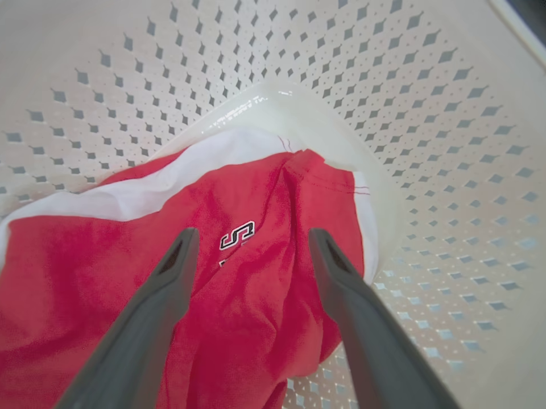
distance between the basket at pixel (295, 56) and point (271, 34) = 3 centimeters
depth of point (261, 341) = 17 centimeters
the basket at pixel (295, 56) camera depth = 20 centimeters
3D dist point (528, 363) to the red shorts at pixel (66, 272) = 22 centimeters
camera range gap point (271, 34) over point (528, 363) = 7 centimeters
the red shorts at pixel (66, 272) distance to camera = 14 centimeters
